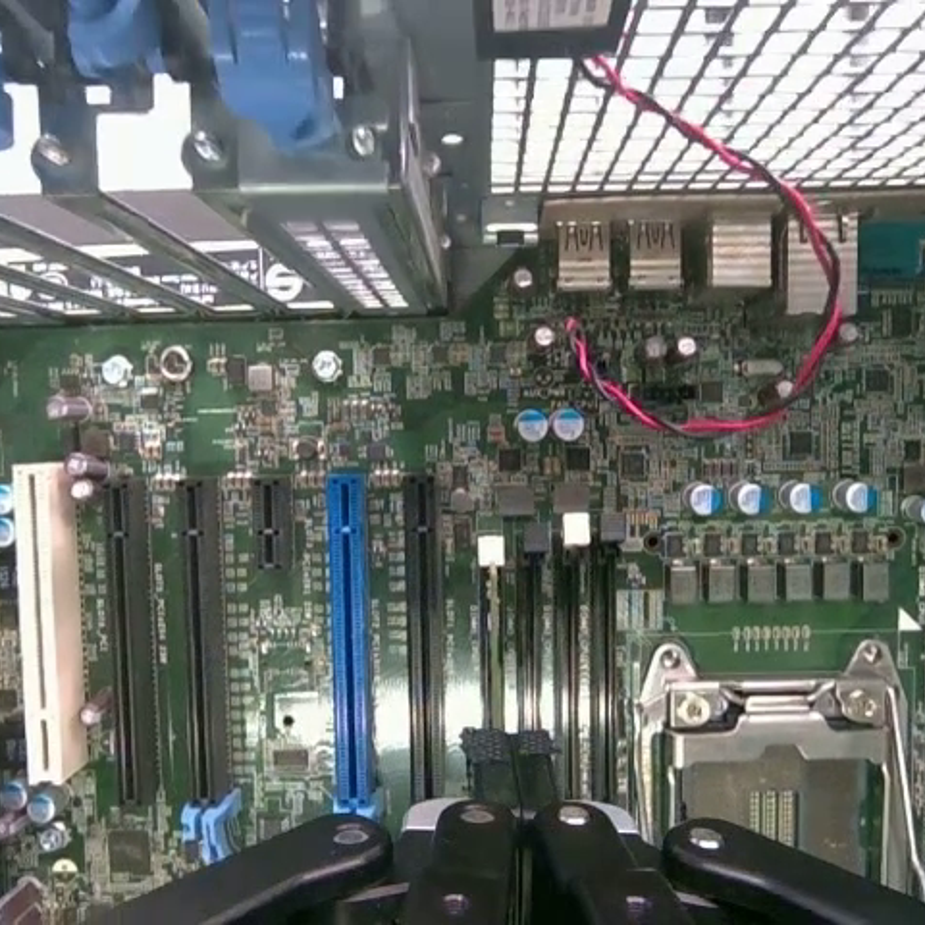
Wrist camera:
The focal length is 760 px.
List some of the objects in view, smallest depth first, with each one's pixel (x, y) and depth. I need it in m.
1. blue plastic latch: [268, 56]; 0.083 m
2. cylindrical capacitor: [60, 407]; 0.199 m
3. white expansion slot: [51, 636]; 0.200 m
4. cylindrical capacitor: [848, 496]; 0.200 m
5. cylindrical capacitor: [704, 500]; 0.201 m
6. cylindrical capacitor: [746, 498]; 0.201 m
7. black memory slot: [422, 525]; 0.202 m
8. black memory slot: [199, 500]; 0.202 m
9. blue expansion slot: [345, 494]; 0.205 m
10. black memory slot: [133, 658]; 0.209 m

